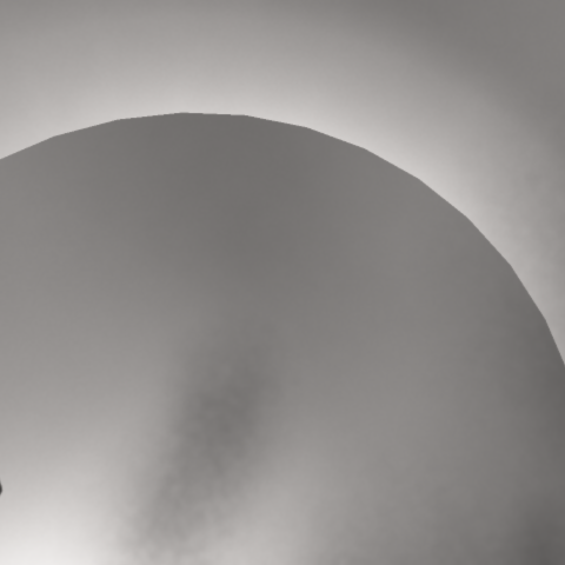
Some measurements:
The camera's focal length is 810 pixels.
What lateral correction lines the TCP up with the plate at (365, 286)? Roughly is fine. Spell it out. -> left: one centimetre
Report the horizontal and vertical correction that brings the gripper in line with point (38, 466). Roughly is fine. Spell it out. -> left: seven centimetres and down: four centimetres
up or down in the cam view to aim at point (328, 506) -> down
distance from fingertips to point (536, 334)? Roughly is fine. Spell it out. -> eight centimetres
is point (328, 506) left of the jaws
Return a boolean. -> true
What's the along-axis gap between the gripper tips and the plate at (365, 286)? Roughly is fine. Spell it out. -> seven centimetres
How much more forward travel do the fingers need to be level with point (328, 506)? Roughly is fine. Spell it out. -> four centimetres
